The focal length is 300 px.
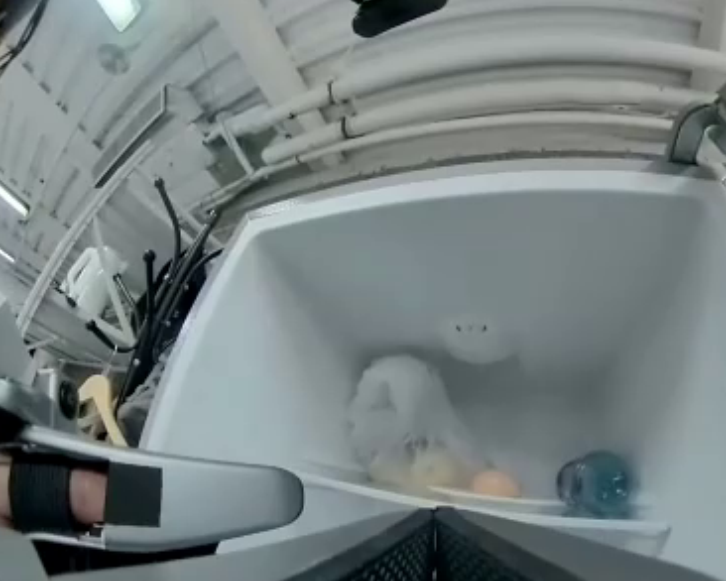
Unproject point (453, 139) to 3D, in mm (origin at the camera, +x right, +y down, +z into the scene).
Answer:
(339, -632, 1189)

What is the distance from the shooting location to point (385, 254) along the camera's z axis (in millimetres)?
296

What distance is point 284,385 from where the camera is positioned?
13.75 inches

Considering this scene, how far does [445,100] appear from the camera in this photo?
1058 millimetres

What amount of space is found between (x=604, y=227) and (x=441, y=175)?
135mm

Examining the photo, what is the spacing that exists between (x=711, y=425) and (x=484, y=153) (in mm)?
1306

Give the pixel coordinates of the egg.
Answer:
[492,484]

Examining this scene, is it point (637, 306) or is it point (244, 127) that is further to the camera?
point (244, 127)

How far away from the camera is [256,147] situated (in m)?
1.555

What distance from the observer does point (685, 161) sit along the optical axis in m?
0.150

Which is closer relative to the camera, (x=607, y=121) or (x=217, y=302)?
(x=217, y=302)

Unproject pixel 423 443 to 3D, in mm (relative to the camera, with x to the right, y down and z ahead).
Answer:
(84, 225, 398)

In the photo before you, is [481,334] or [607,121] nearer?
[481,334]

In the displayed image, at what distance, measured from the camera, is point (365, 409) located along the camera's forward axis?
395mm

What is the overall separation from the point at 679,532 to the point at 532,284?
0.256 meters

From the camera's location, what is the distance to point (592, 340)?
0.919 ft

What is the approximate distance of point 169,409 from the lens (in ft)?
0.758

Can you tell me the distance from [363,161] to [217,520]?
153.5cm
